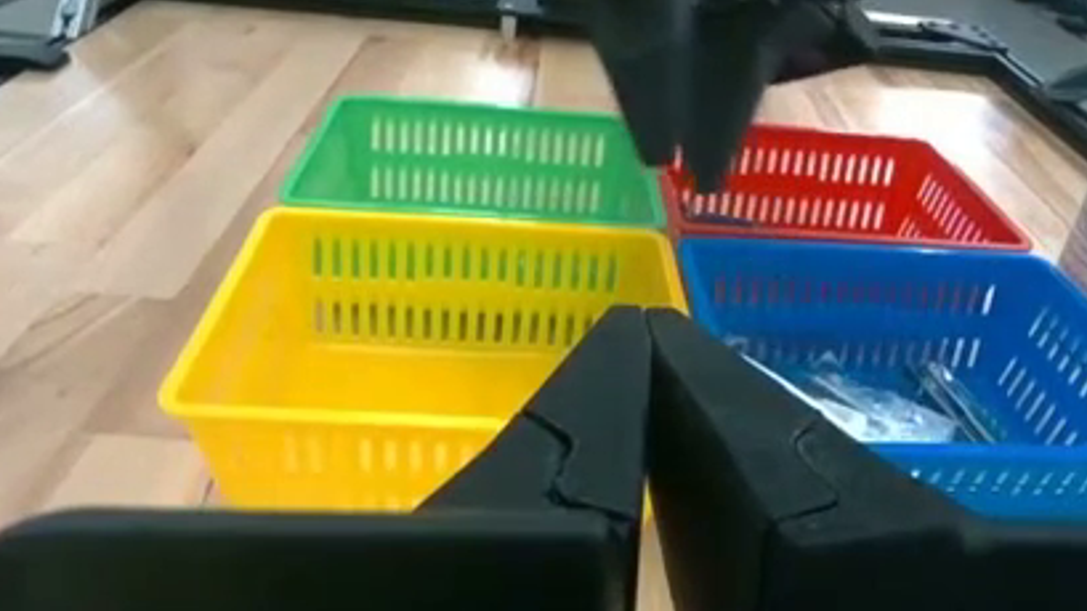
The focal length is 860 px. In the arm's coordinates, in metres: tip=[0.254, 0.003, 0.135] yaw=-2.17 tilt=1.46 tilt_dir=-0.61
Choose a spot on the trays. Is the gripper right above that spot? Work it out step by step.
Trays: pixel (756, 298)
Going straight down, the gripper lands: below the picture
Gap right in the picture ~ 0.073 m
Gap up in the picture ~ 0.195 m
Picture right, in the arm's axes = (cos(yaw), sin(yaw)) = (cos(-2.17), sin(-2.17)) = (-0.564, -0.826)
Picture up, in the arm's axes = (-sin(yaw), cos(yaw)) = (0.826, -0.564)
Move = gap right * picture right + gap up * picture up = 0.073 * (-0.564, -0.826) + 0.195 * (0.826, -0.564) = (0.120, -0.170) m
Goal = tip + move = (0.254, 0.003) + (0.120, -0.170) = (0.374, -0.167) m
Distance to move = sqrt(0.120**2 + (-0.170)**2) = 0.208 m
Lined up (within 0.02 m)? 0.208 >= 0.02, so no
